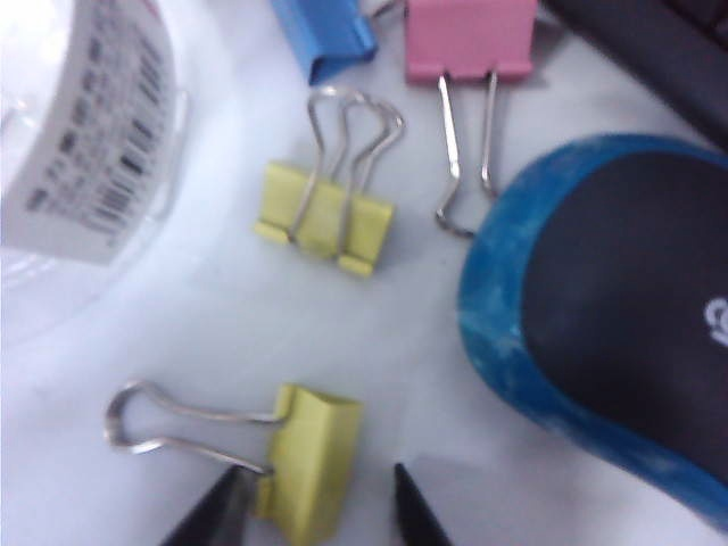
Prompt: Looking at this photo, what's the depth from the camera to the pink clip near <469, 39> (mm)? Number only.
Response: 104

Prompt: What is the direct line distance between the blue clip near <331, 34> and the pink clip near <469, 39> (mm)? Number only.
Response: 27

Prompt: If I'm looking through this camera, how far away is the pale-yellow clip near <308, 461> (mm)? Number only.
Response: 96

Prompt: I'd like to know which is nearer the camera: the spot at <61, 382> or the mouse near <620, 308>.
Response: mouse near <620, 308>

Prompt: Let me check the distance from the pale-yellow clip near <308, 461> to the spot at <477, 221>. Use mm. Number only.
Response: 58

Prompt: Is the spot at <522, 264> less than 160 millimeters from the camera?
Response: Yes

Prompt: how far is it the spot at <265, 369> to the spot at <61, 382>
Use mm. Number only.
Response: 41

